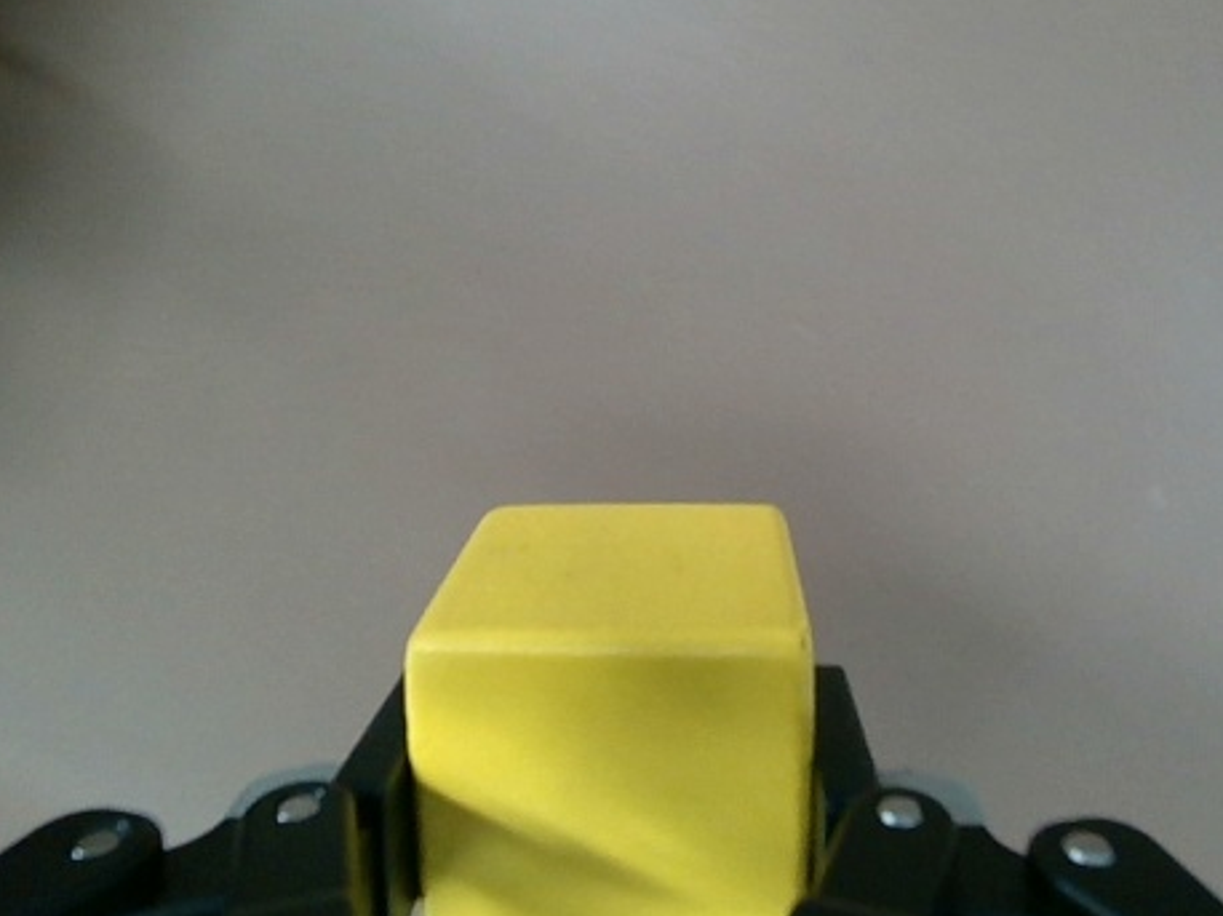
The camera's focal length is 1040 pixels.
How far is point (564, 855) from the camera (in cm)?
12.9
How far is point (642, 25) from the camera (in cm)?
43.1
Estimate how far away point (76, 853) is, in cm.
10.5
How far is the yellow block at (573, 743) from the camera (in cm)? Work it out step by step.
Actual size ≈ 5.0 cm
Edges: (409, 743), (810, 743)
Size in pixels = 810 − 409 = 401 px
Depth = focal length × actual size / size in pixels = 1040 × 5.0 / 401 = 13.0 cm
